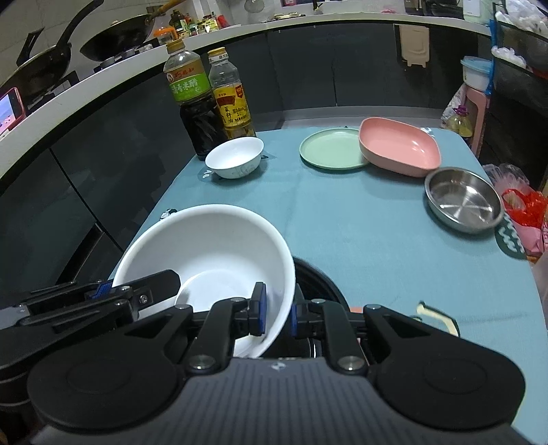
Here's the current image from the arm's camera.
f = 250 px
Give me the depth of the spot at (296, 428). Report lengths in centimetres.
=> about 3.6 centimetres
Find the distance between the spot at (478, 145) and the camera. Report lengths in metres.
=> about 0.919 metres
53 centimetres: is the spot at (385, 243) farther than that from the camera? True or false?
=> false
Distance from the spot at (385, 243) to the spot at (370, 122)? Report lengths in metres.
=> about 0.242 metres
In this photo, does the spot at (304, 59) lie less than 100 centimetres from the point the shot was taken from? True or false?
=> false
